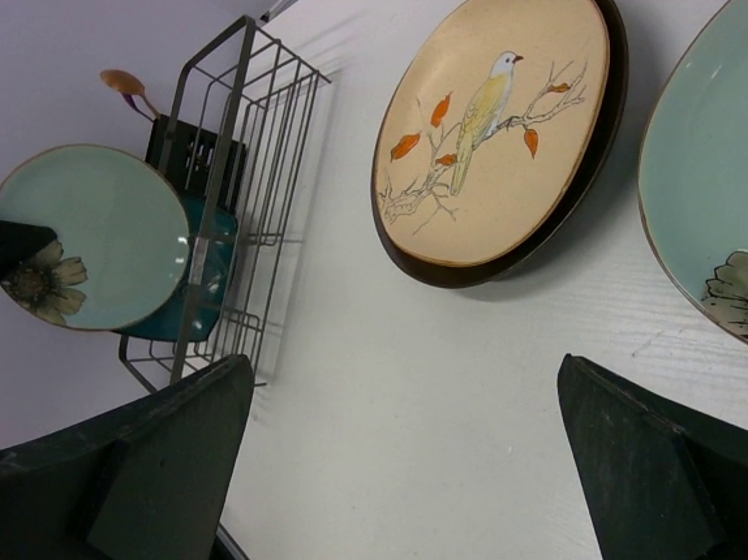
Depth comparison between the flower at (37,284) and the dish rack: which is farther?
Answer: The dish rack
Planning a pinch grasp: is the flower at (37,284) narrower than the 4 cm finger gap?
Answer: No
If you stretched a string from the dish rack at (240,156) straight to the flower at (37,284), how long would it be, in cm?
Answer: Roughly 34 cm
